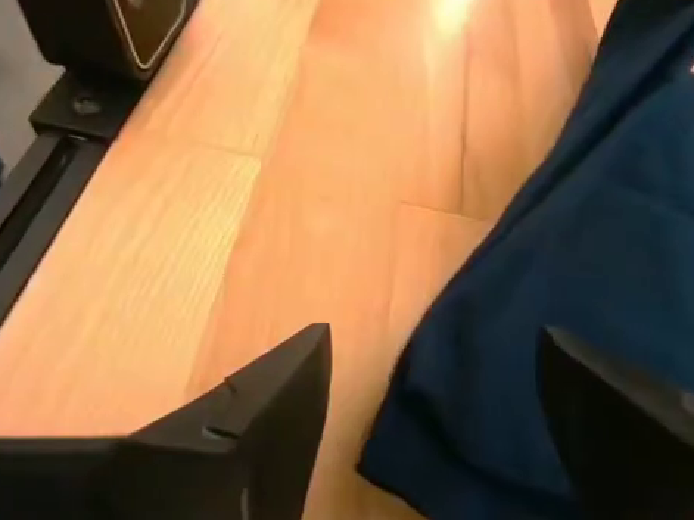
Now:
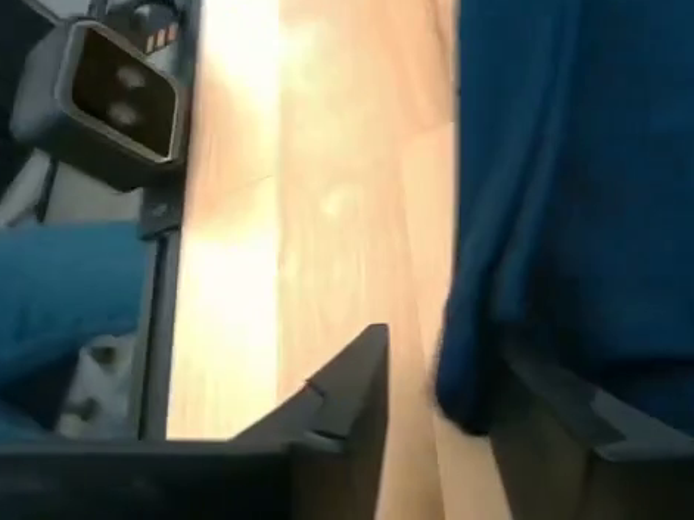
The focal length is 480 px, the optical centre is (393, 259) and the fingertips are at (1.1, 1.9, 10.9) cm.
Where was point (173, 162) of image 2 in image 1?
[146, 72]
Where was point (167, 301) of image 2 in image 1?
[42, 216]
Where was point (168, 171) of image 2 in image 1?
[133, 78]
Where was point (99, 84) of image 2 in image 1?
out of view
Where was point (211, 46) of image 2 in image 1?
out of view
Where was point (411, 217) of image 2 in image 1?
[398, 276]
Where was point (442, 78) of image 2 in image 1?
[455, 174]
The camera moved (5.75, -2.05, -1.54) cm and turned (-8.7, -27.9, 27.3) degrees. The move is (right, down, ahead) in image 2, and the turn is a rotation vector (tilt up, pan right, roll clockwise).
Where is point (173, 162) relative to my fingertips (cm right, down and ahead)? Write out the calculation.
Same point in image 1: (146, 72)
Lens distortion: small
Without the rotation = (146, 72) rotated by (8.7, 27.9, -27.3) degrees = (319, 92)
Disparity in x = 319 - 173 = 146 px
Pixels from centre = 319 - 393 = -74 px
Depth = (focal length × move right - pixels from centre × move ahead) / disparity = (480 × 5.75 - (-74) × (-1.54)) / 146 = (2760 - 113.96) / 146 = 2646.04 / 146 = 18.1 cm
Right of the camera = (x - centre x) × depth / focal length = (173 - 393) × 18.1 / 480 = -8.3 cm
Down from the camera = (y - centre y) × depth / focal length = (162 - 259) × 18.1 / 480 = -3.7 cm
From the fingertips = (right, down, depth) - fingertips = (-8.3, -3.7, 18.1) - (1.1, 1.9, 10.9) = (-9.4, -5.6, 7.2) cm
Between the fingers? no
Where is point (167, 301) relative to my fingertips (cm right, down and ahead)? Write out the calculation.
Same point in image 1: (42, 216)
Lens distortion: small
Without the rotation = (42, 216) rotated by (8.7, 27.9, -27.3) degrees = (316, 245)
Disparity in x = 316 - 167 = 149 px
Pixels from centre = 316 - 393 = -77 px
Depth = (focal length × move right - pixels from centre × move ahead) / disparity = (480 × 5.75 - (-77) × (-1.54)) / 149 = (2760 - 118.58) / 149 = 2641.42 / 149 = 17.7 cm
Right of the camera = (x - centre x) × depth / focal length = (167 - 393) × 17.7 / 480 = -8.3 cm
Down from the camera = (y - centre y) × depth / focal length = (301 - 259) × 17.7 / 480 = 1.5 cm
From the fingertips = (right, down, depth) - fingertips = (-8.3, 1.5, 17.7) - (1.1, 1.9, 10.9) = (-9.4, -0.4, 6.8) cm
Between the fingers? no
